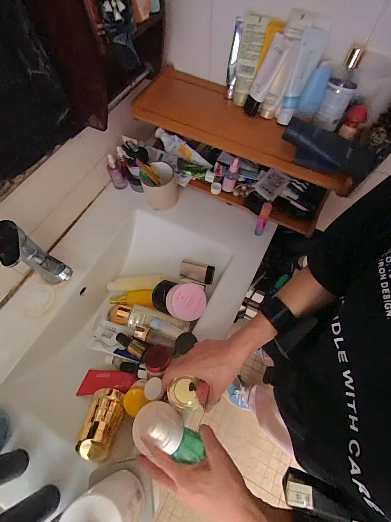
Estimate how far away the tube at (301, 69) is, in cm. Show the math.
Edge pixels: (319, 25), (287, 125)
True size: about 20.5 cm
Size in pixels = sqrt((319 - 287)^2 + (125 - 25)^2) = 105 px
Focal length: about 250 px
Distance from the camera = focal length * true size / size in pixels = 250 * 20.5 / 105 = 48.8 cm
